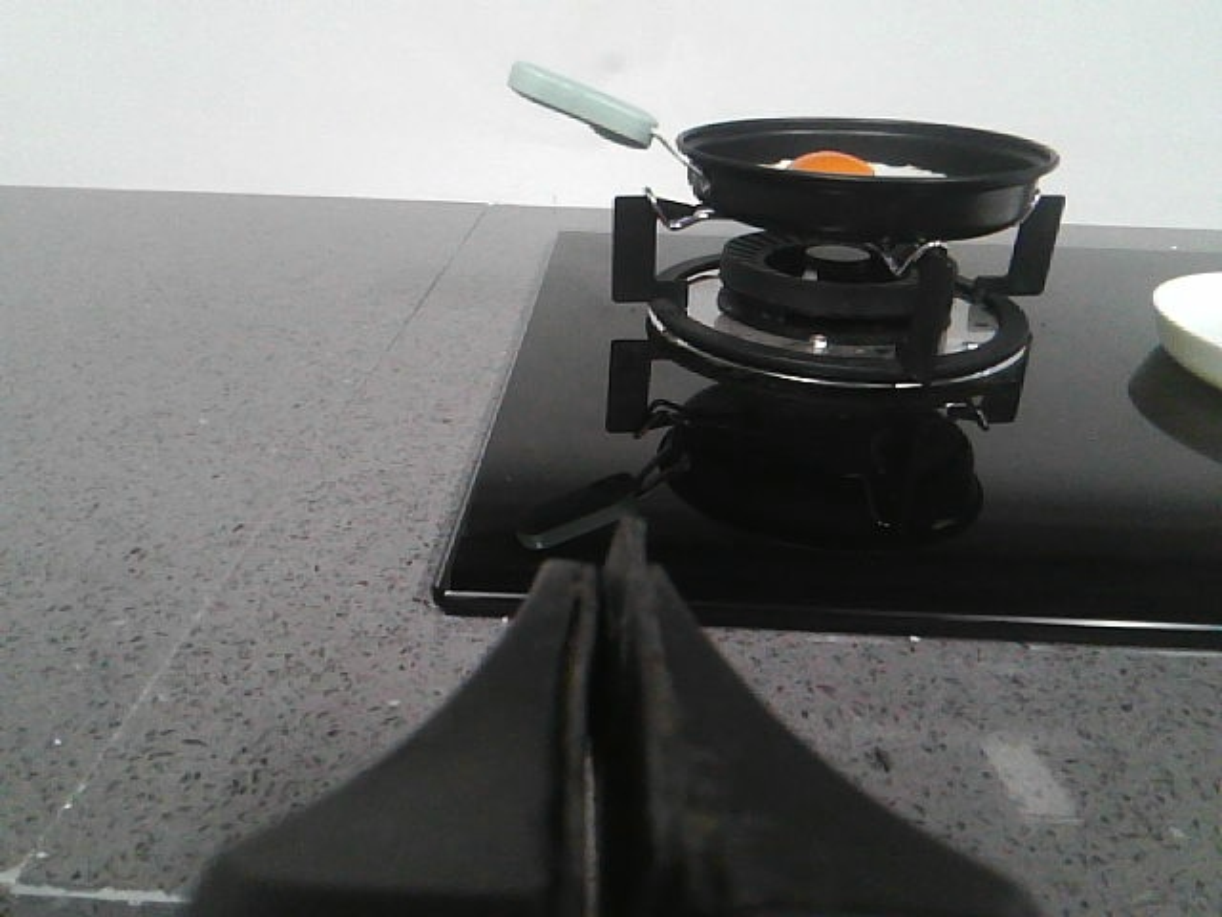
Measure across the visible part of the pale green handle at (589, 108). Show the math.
Physical span ≈ 6.4 cm
Opposite edges: (511, 73), (655, 138)
Span in pixels = √((655 − 511)² + (138 − 73)²) = 158 px
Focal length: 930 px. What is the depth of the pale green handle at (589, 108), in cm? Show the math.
Depth = focal length × physical span / span in pixels = 930 × 6.4 / 158 = 37.7 cm
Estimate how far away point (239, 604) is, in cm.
25.3
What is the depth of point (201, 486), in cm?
31.1
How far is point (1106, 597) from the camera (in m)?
0.265
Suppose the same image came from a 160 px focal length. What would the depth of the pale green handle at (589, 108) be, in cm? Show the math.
Depth = focal length × physical span / span in pixels = 160 × 6.4 / 158 = 6.5 cm
